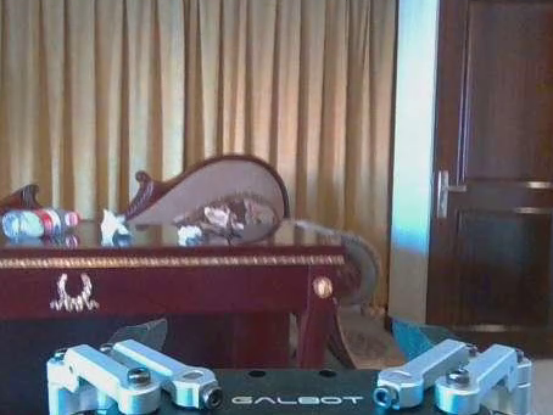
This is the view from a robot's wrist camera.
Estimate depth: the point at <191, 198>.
2.55 m.

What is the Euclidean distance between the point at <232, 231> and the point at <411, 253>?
1.81 m.

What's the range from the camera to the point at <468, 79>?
2.51 m.

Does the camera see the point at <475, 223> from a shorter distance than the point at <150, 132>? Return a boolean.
True

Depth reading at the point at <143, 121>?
3.04 m.

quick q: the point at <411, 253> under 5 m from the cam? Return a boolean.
True

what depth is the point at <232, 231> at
1.21 m.

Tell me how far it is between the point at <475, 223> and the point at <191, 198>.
1.51 m.

